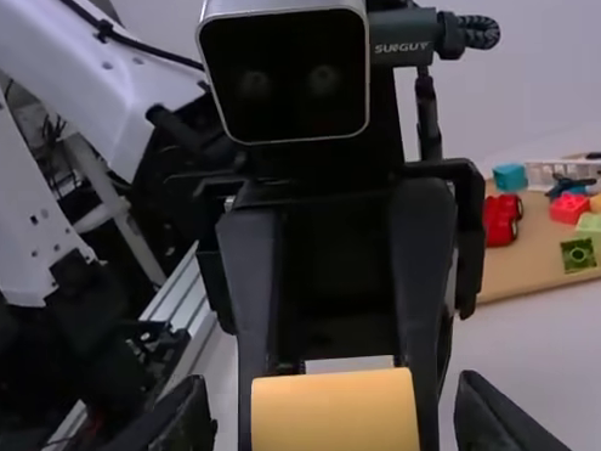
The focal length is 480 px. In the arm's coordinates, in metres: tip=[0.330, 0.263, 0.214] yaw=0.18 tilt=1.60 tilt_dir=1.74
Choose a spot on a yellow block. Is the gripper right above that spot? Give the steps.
Yellow block: at (335, 446)
Going straight down, the gripper lands at: (334, 399)
Offset right in the picture ≈ -0.001 m
Offset up in the picture ≈ -0.010 m
Picture right, in the arm's axes = (cos(yaw), sin(yaw)) = (cos(0.18), sin(0.18)) = (0.984, 0.179)
Picture up, in the arm's axes = (-sin(yaw), cos(yaw)) = (-0.179, 0.984)
Move = offset right × picture right + offset up × picture up = -0.001 × (0.984, 0.179) + (-0.010) × (-0.179, 0.984) = (0.001, -0.010) m
New position = tip + move = (0.330, 0.263) + (0.001, -0.010) = (0.331, 0.253) m
Length of the move = √(0.001² + (-0.010)²) = 0.010 m
Lined up (within 0.02 m)? 0.010 < 0.02, so yes
